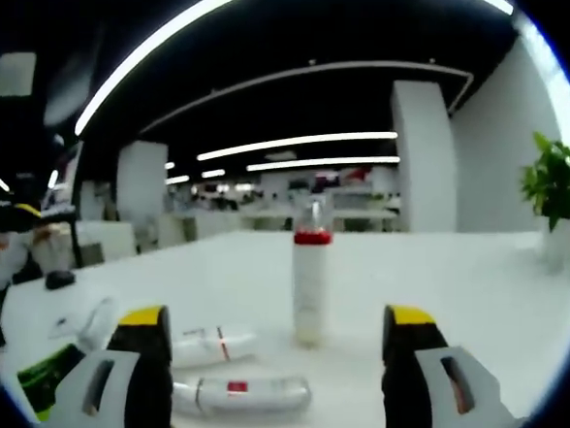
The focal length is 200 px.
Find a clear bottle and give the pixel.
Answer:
[96, 322]

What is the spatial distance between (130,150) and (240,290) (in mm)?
4898

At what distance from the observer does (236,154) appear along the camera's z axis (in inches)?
196.68

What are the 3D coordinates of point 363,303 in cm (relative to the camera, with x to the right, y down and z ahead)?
(12.8, 14.4, 29.4)

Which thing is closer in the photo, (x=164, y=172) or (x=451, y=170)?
(x=451, y=170)

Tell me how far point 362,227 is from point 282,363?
10.901ft

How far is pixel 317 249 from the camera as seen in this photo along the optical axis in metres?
0.186

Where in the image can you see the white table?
[476, 308]

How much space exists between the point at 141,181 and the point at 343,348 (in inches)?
189.63

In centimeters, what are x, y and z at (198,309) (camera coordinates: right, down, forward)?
(-13.8, 15.3, 28.3)

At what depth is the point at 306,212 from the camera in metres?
0.193

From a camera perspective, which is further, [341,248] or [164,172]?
[164,172]

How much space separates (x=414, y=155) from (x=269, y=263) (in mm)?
2543

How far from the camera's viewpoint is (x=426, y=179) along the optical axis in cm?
215.8

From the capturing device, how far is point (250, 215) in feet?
9.505

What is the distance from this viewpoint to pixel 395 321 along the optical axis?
0.266 feet

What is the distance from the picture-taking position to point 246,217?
294.0cm

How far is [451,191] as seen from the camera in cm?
202.0

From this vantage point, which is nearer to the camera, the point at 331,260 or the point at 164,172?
the point at 331,260
